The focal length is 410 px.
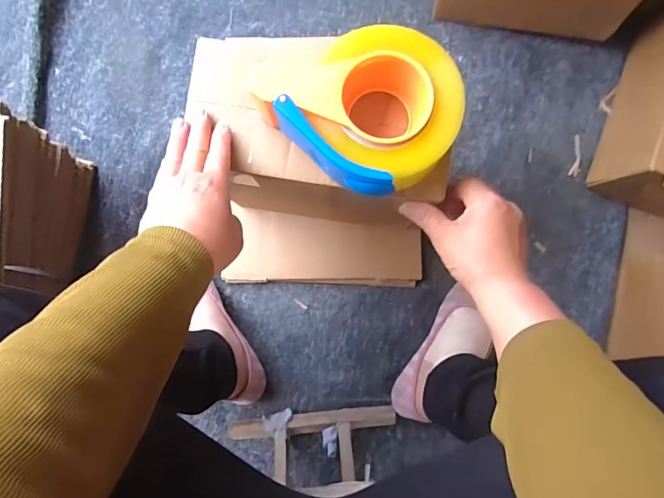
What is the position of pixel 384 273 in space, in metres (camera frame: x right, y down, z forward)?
(0.080, 0.038, 0.630)

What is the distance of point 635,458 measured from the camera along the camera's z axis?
226mm

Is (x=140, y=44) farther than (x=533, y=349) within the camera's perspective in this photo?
Yes

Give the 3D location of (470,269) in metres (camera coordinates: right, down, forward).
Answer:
(0.121, 0.018, 0.360)

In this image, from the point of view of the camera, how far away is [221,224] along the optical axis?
0.339 m

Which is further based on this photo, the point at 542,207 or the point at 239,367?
the point at 542,207

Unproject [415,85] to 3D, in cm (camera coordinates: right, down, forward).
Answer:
(7.2, -14.1, 35.4)

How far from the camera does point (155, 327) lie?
27.4 cm

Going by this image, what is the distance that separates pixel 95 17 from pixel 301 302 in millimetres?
592

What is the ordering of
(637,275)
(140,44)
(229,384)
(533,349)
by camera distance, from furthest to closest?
(140,44), (637,275), (229,384), (533,349)

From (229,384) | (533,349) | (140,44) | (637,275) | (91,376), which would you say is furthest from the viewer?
(140,44)

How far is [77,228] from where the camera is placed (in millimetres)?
641

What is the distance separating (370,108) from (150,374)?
30.4cm

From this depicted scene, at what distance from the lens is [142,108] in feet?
2.220

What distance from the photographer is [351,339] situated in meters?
0.640

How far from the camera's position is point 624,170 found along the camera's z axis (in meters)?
0.576

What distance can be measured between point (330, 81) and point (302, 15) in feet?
1.326

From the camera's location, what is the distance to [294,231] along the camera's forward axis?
64.4 cm

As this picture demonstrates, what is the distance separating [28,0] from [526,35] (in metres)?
0.815

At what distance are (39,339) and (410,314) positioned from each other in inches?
19.57

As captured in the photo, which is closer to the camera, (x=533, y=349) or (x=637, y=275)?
(x=533, y=349)

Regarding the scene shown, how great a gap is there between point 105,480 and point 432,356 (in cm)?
41.8

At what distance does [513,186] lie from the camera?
654 mm
